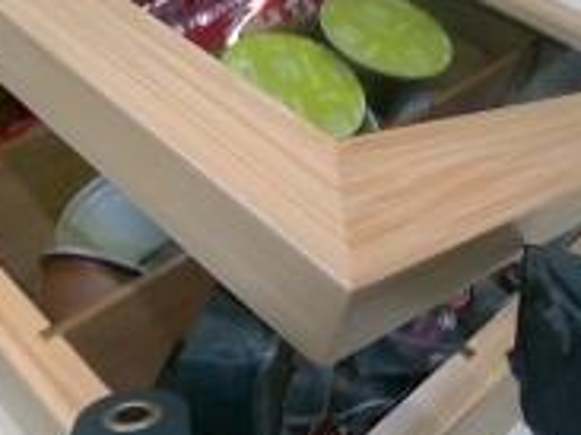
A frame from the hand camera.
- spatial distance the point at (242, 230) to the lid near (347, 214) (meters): 0.013
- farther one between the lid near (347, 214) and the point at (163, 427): lid near (347, 214)
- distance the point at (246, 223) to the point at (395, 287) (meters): 0.019
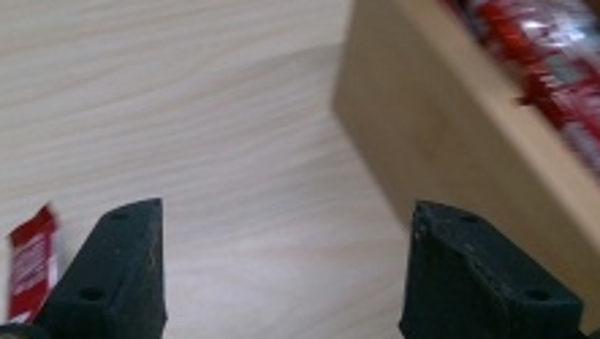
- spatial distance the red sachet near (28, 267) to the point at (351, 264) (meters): 0.117
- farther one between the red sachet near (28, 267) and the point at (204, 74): point at (204, 74)
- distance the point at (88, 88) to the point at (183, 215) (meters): 0.085
